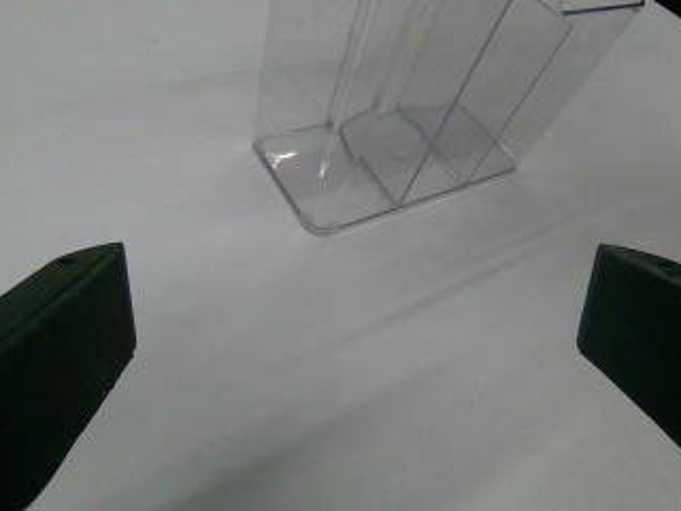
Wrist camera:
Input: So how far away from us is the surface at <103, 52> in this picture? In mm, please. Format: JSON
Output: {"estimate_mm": 216}
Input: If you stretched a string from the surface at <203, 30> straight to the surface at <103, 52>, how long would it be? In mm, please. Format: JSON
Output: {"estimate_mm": 55}
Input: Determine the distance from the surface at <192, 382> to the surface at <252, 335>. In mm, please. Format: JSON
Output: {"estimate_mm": 24}
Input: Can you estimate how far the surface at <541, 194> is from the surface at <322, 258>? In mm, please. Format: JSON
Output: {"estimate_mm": 127}
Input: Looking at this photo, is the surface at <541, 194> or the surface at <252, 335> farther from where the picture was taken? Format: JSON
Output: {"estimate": "surface at <541, 194>"}
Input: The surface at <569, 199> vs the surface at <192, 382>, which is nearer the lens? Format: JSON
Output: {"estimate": "surface at <192, 382>"}
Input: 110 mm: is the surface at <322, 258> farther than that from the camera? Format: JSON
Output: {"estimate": true}
